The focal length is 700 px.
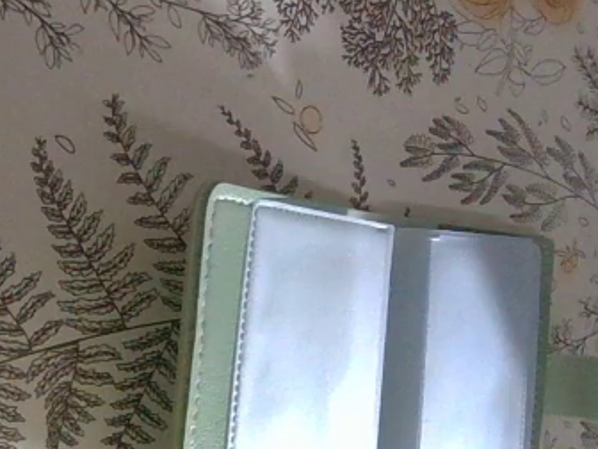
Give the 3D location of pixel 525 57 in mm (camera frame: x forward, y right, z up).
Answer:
(245, 76, 56)

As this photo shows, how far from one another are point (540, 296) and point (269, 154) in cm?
11.0

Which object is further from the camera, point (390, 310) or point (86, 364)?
point (390, 310)

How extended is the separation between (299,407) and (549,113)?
0.15 metres

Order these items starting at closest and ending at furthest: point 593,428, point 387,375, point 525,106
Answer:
point 387,375
point 525,106
point 593,428

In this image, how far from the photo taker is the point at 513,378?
220 millimetres

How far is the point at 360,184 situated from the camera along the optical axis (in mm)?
197

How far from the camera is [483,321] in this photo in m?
0.21

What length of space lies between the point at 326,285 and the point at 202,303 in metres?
0.04

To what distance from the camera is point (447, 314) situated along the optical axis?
19.9 centimetres

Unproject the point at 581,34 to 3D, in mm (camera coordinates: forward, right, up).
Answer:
(267, 102, 69)

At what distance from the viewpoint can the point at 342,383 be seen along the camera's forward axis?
169mm

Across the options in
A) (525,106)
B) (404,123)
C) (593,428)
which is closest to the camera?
(404,123)

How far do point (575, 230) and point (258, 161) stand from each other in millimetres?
144

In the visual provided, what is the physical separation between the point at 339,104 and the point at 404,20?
0.04 metres

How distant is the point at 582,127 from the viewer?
0.27 meters

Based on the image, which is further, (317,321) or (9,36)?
(317,321)

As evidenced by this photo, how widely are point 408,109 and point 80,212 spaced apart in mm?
106

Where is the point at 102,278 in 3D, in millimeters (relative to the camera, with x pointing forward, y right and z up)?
(148, -43, -12)

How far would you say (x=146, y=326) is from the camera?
0.15m

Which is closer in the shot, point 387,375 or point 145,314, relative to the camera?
point 145,314

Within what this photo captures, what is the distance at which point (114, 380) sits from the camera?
0.489ft

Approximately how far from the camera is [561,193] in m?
0.26
